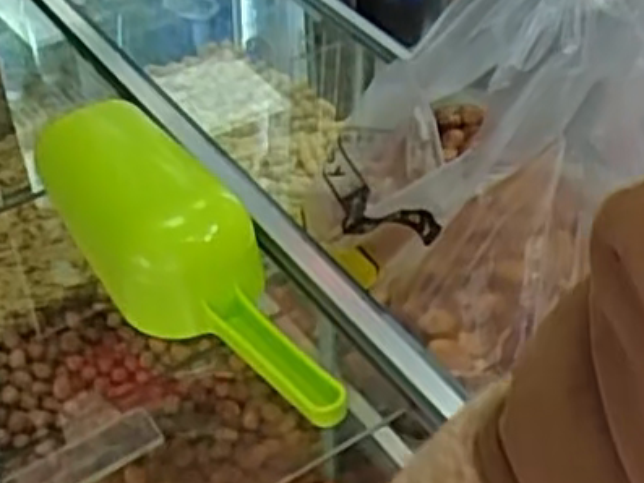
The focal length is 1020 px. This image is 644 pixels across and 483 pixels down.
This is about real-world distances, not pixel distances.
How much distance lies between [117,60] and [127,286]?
0.195 meters

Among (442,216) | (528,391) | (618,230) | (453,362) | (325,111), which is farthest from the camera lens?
(325,111)

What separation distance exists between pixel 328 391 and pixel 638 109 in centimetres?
28.1

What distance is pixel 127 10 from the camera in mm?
1520

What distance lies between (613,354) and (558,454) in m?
0.035

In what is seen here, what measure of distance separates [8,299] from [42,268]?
29mm

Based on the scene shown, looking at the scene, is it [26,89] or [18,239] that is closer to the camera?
[18,239]

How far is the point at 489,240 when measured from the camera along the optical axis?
2.140ft

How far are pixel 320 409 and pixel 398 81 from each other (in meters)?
0.217

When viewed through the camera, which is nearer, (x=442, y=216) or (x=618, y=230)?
(x=618, y=230)

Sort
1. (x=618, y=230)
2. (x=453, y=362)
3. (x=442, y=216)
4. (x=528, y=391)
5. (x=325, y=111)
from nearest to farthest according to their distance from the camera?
(x=618, y=230)
(x=528, y=391)
(x=442, y=216)
(x=453, y=362)
(x=325, y=111)

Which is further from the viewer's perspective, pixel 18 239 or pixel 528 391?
pixel 18 239

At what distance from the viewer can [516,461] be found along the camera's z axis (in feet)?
0.912

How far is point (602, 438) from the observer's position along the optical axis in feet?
0.834

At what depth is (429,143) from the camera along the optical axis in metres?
0.577

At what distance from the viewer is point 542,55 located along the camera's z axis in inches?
18.51

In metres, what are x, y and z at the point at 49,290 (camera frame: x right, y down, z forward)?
(-0.173, 0.031, 0.656)

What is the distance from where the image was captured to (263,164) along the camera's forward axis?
3.119 ft

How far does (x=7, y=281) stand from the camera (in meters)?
0.661

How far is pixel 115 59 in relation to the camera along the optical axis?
2.095 ft

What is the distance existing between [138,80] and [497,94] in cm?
24.7

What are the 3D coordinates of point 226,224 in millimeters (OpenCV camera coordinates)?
(-48, -9, 515)

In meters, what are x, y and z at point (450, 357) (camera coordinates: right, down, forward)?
(0.079, 0.071, 0.623)
